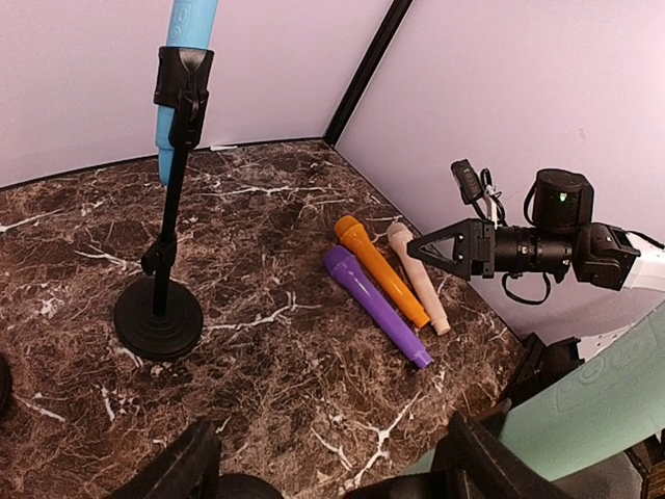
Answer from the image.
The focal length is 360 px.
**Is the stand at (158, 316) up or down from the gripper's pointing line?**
Down

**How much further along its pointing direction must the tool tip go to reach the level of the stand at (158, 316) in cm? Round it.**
25cm

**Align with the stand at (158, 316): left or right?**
Left

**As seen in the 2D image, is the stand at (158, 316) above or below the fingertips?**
Above

